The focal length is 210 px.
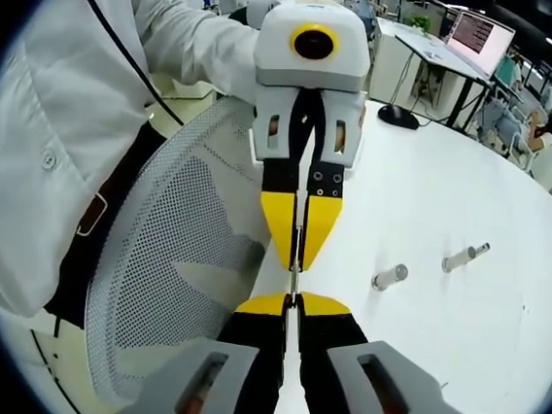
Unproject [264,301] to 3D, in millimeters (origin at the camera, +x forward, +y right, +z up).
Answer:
(96, -6, -47)

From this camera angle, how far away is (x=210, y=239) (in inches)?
10.25

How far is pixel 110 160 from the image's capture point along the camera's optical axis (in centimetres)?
12.0

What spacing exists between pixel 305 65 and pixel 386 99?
216.5cm

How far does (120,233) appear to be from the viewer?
154 millimetres

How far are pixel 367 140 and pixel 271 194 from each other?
13.36 inches

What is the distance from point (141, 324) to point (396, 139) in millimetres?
529

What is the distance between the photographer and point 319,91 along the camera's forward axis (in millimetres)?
129

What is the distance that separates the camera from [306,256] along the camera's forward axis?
4.64 inches

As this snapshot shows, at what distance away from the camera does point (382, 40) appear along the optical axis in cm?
114.6

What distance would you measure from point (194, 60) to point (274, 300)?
26.5 cm

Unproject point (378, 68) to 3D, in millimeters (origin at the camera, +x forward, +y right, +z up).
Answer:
(1443, 952, 1312)

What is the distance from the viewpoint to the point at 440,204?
0.942 ft

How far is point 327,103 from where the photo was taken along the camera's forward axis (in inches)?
5.01

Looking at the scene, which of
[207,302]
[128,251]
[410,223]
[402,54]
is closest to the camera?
[128,251]

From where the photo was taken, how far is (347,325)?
71mm

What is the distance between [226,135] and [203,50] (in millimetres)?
119

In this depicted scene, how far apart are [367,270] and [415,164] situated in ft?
0.803

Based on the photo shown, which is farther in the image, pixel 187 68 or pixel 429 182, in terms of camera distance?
pixel 429 182

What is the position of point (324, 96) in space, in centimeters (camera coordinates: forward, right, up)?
(12.8, 3.3, 7.8)

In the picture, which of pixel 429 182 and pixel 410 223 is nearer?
pixel 410 223

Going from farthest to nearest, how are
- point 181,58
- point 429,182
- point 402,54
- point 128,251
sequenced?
point 402,54 > point 429,182 > point 181,58 > point 128,251

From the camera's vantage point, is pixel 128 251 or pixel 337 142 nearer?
pixel 337 142
